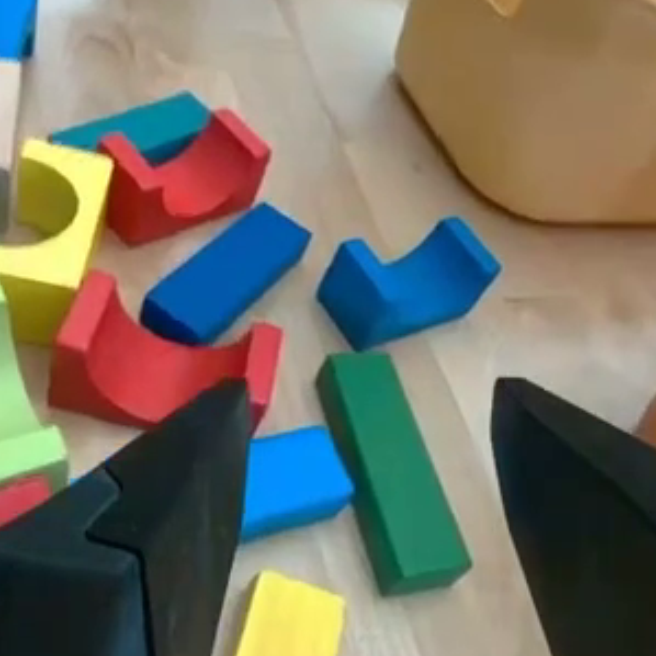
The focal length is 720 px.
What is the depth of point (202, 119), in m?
0.300
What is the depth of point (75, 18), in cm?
34.7
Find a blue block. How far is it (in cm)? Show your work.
Location: (297, 479)
Edge pixels: (276, 435), (300, 524)
Size in pixels = √((300 − 276)² + (524 − 435)²) = 92 px
Real size ≈ 2.5 cm
Distance = focal length × real size / size in pixels = 720 × 2.5 / 92 = 19.6 cm
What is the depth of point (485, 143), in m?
0.327
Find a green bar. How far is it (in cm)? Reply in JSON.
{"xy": [389, 464], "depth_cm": 21.2}
